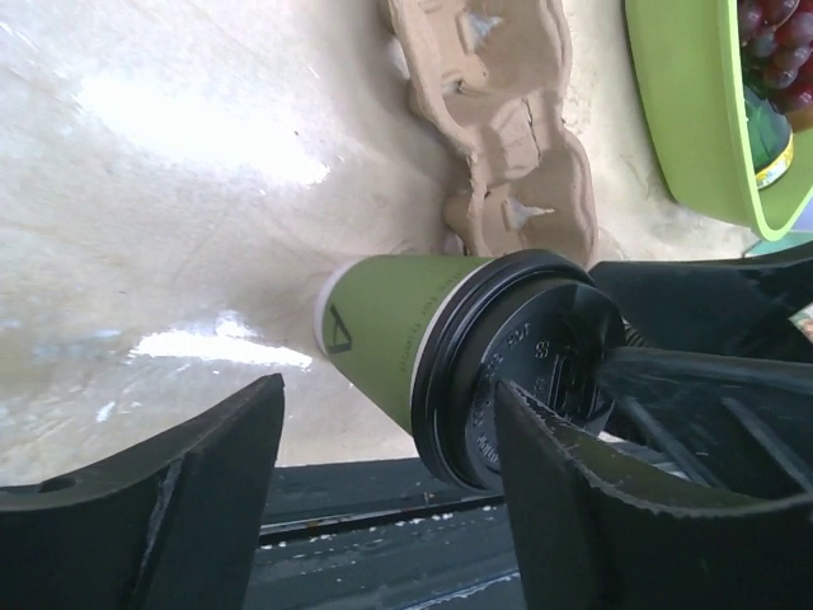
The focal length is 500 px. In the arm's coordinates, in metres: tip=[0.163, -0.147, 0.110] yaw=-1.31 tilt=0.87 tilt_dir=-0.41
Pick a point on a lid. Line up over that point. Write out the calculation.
Lid: pixel (534, 369)
Spot straight below the gripper: (262, 324)
Gap right in the image ~ 0.051 m
Gap up in the image ~ 0.001 m
Image right, in the arm's axes = (cos(yaw), sin(yaw)) = (cos(-1.31), sin(-1.31)) = (0.258, -0.966)
Image up, in the arm's axes = (-sin(yaw), cos(yaw)) = (0.966, 0.258)
Move = gap right * image right + gap up * image up = 0.051 * (0.258, -0.966) + 0.001 * (0.966, 0.258) = (0.014, -0.049) m
New position = tip + move = (0.163, -0.147) + (0.014, -0.049) = (0.177, -0.196) m
Length of the move = sqrt(0.014**2 + (-0.049)**2) = 0.051 m
Lined up to begin with (within 0.02 m)? 0.051 >= 0.02, so no
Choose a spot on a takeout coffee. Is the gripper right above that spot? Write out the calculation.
Takeout coffee: pixel (388, 336)
Spot straight below the gripper: (262, 324)
Gap right in the image ~ 0.021 m
Gap up in the image ~ 0.008 m (as if seen from straight overhead; perspective puts the point's pixel below the landing spot)
Image right, in the arm's axes = (cos(yaw), sin(yaw)) = (cos(-1.31), sin(-1.31)) = (0.258, -0.966)
Image up, in the arm's axes = (-sin(yaw), cos(yaw)) = (0.966, 0.258)
Move = gap right * image right + gap up * image up = 0.021 * (0.258, -0.966) + 0.008 * (0.966, 0.258) = (0.013, -0.018) m
New position = tip + move = (0.163, -0.147) + (0.013, -0.018) = (0.176, -0.165) m
Length of the move = sqrt(0.013**2 + (-0.018)**2) = 0.022 m
Lined up (within 0.02 m)? 0.022 >= 0.02, so no
